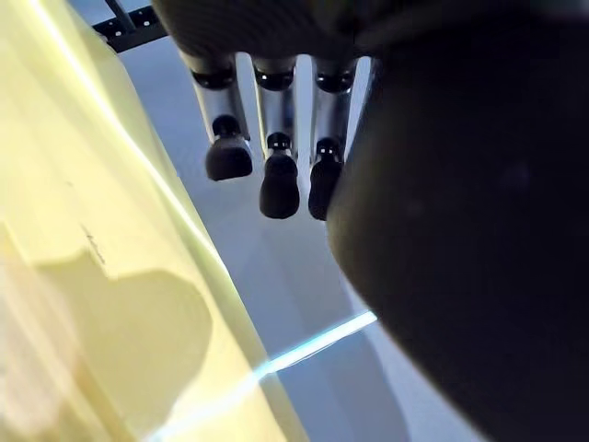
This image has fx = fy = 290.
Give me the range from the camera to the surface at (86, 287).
18.1 centimeters
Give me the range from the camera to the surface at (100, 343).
17.5 centimeters
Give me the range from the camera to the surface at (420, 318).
6.5 centimeters
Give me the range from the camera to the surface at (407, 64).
6.1 centimeters
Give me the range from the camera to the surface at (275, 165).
12.7 centimeters
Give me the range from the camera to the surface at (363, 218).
7.1 centimeters
